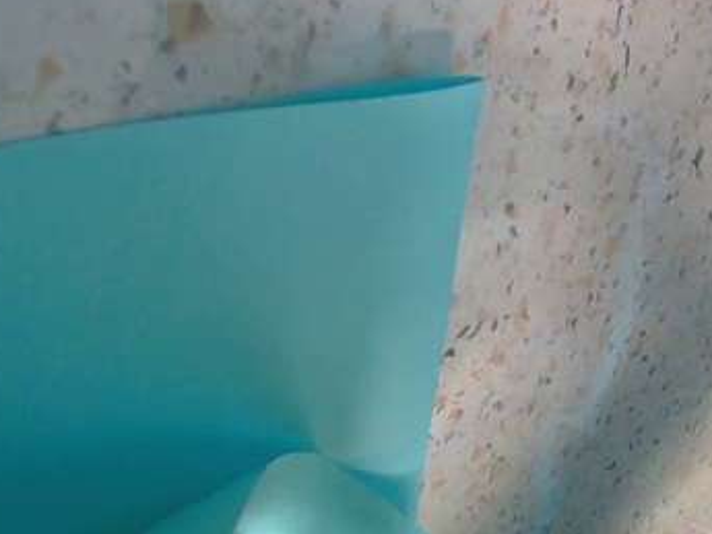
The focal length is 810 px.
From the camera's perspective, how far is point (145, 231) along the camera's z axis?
6.6 centimetres

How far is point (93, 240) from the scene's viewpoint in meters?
0.062

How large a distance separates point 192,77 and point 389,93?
2.2cm

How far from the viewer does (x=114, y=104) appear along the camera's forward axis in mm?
60

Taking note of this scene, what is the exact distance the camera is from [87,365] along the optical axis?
6.6cm

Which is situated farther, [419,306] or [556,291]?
[556,291]

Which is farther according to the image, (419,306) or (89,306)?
(419,306)

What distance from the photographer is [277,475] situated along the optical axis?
88mm

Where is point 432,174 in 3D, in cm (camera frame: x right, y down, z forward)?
(0.8, -1.0, 8.8)

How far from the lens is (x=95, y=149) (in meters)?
0.060

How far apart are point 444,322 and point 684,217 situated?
0.231 ft

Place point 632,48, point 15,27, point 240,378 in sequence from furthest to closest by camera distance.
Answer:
point 632,48 > point 240,378 > point 15,27

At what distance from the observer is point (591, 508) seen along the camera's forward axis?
17.5 cm

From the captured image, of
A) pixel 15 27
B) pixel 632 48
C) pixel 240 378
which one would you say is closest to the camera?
pixel 15 27

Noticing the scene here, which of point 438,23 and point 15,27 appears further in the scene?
point 438,23

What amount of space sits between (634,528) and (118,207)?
182 mm

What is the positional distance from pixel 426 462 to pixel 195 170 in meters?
0.064

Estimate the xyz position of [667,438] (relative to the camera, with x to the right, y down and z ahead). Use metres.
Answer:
(0.076, 0.042, 0.195)

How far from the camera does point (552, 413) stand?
140 millimetres

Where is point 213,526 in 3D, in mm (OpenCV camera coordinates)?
(-15, 27, 83)

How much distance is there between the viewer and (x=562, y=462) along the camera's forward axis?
0.151 metres

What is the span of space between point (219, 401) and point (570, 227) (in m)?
0.064
